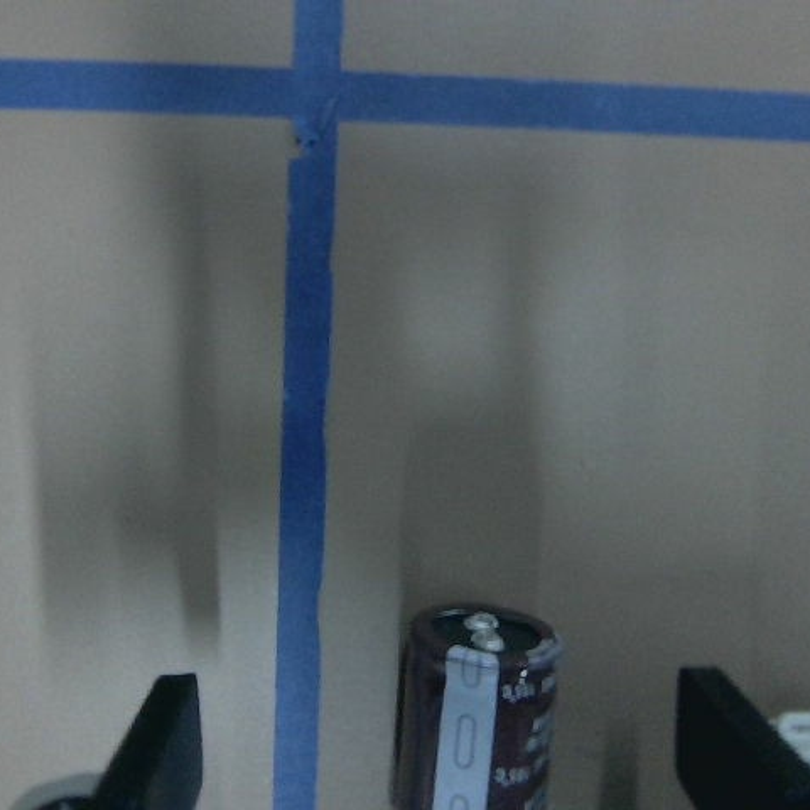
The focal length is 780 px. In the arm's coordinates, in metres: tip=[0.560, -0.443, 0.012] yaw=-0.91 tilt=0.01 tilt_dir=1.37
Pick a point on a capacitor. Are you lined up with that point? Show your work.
Capacitor: pixel (481, 716)
Spot straight below the gripper: (431, 687)
Gap right in the picture ≈ 0.007 m
Gap up in the picture ≈ 0.003 m
Picture right, in the arm's axes = (cos(yaw), sin(yaw)) = (cos(-0.91), sin(-0.91)) = (0.614, -0.790)
Picture up, in the arm's axes = (-sin(yaw), cos(yaw)) = (0.790, 0.614)
Move = gap right × picture right + gap up × picture up = 0.007 × (0.614, -0.790) + 0.003 × (0.790, 0.614) = (0.007, -0.004) m
New position = tip + move = (0.560, -0.443) + (0.007, -0.004) = (0.567, -0.447) m
Length of the move = √(0.007² + (-0.004)²) = 0.008 m
Lined up (within 0.02 m)? 0.008 < 0.02, so yes
